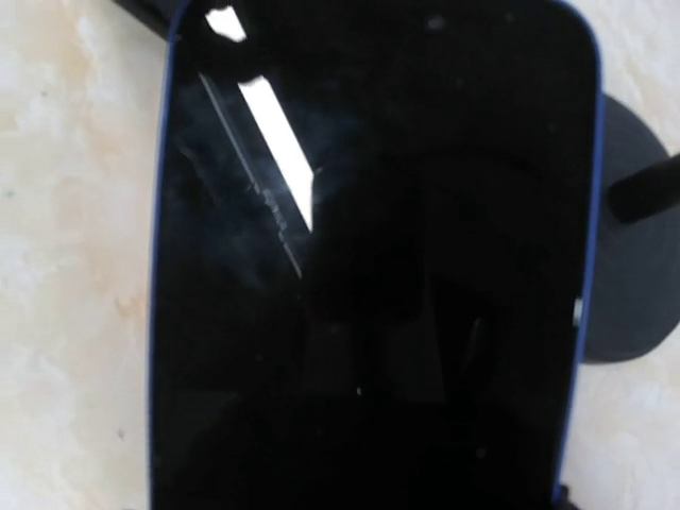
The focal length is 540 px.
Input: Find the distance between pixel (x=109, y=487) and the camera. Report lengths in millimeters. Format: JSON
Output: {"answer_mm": 133}
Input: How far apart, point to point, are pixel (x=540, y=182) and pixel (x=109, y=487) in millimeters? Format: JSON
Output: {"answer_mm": 130}
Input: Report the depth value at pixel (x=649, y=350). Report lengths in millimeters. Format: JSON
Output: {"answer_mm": 183}
